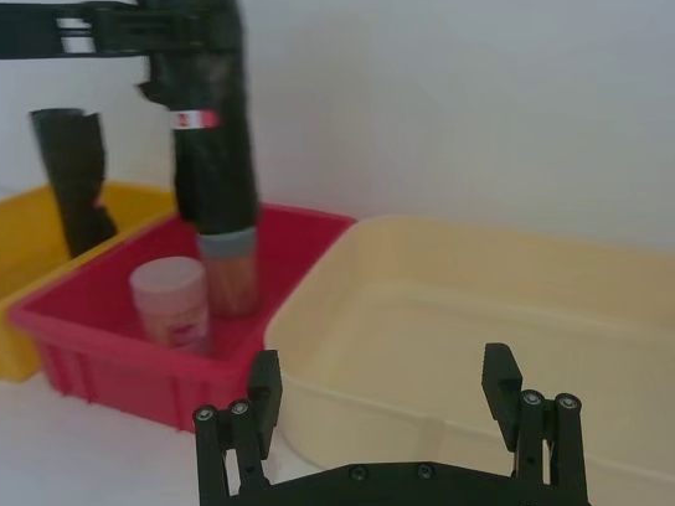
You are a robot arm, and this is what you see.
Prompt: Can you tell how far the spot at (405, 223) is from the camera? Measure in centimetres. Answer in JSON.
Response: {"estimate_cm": 47.3}

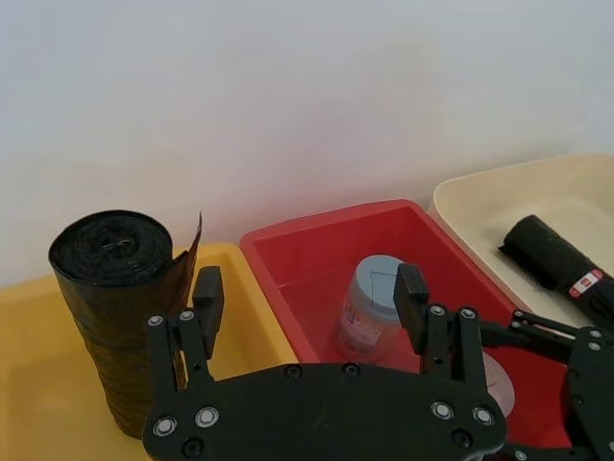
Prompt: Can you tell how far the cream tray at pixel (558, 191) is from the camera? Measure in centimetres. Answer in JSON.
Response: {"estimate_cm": 58.8}

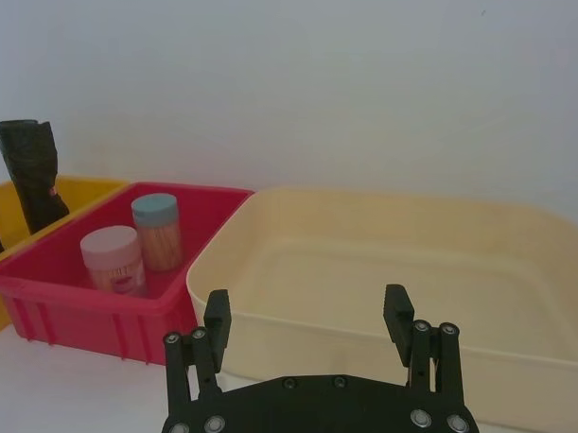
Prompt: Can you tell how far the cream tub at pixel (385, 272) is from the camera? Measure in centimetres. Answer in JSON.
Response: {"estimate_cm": 43.1}

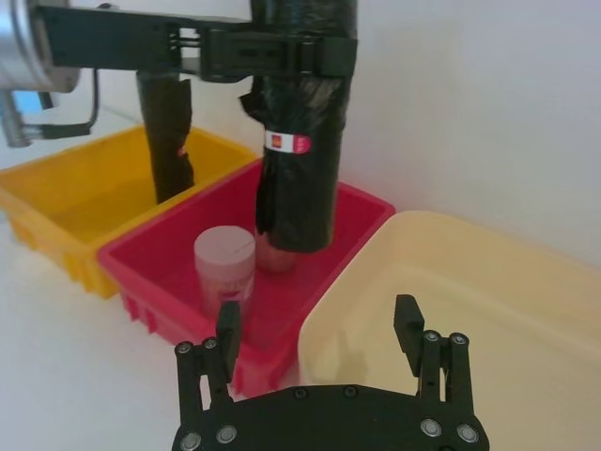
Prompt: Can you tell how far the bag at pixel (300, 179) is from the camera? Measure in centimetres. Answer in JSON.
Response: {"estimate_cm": 23.9}

